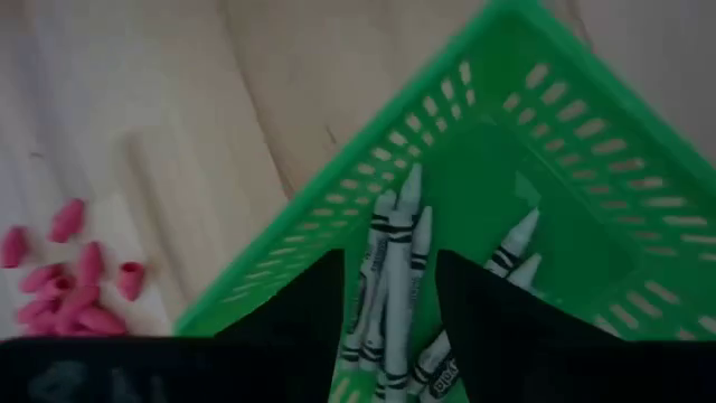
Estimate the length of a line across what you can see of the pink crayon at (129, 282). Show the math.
Physical size ≈ 1.9 cm
Opposite edges: (126, 298), (134, 262)
Size in pixels = √((134 − 126)² + (298 − 262)²) = 37 px
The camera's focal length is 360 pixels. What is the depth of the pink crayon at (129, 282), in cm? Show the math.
Depth = focal length × physical size ÷ size in pixels = 360 × 1.9 ÷ 37 = 18.5 cm
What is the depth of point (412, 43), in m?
0.152
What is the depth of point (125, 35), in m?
0.188
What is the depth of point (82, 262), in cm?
20.0
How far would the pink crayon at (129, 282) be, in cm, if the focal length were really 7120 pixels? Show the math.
Depth = focal length × physical size ÷ size in pixels = 7120 × 1.9 ÷ 37 = 365.6 cm
